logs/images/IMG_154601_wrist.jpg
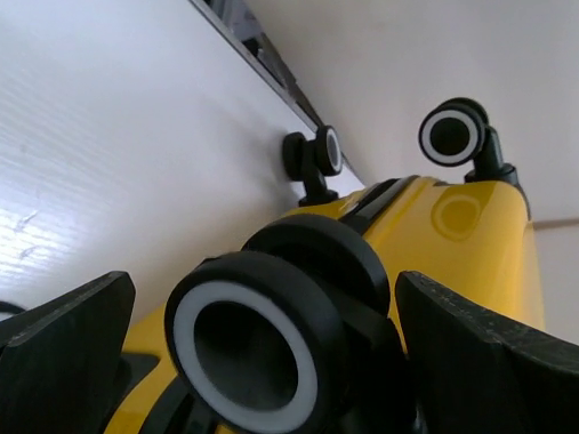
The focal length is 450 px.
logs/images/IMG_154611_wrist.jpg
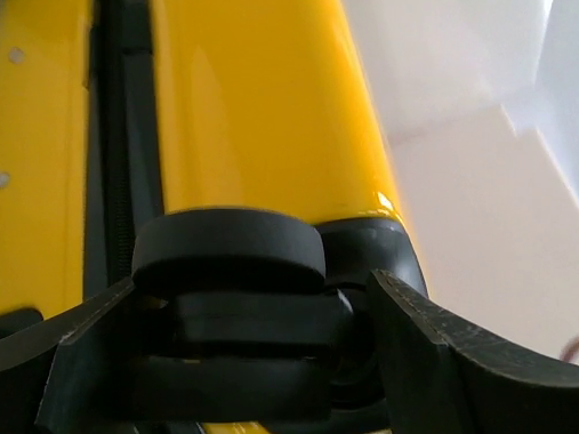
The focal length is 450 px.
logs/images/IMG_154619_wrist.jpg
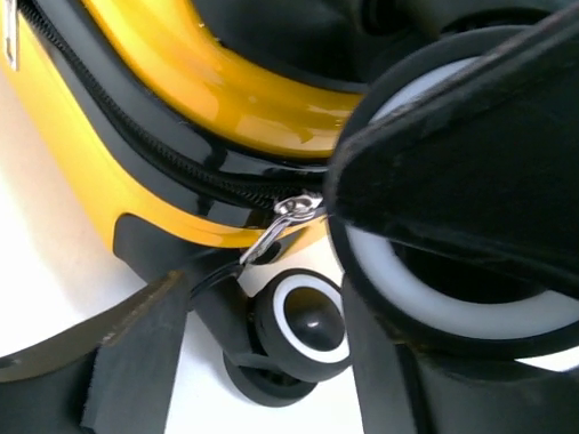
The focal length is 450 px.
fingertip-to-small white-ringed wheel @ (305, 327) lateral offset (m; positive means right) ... +0.017
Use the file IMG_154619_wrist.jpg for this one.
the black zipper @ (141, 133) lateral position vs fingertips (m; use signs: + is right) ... -0.036
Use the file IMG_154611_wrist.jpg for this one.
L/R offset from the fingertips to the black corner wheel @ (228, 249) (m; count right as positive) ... -0.007
